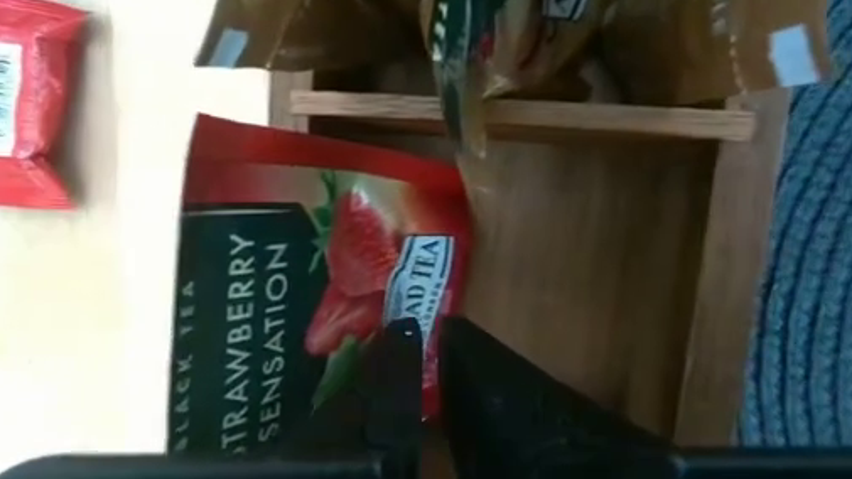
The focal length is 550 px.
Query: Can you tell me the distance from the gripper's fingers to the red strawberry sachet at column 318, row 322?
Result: 2.9 centimetres
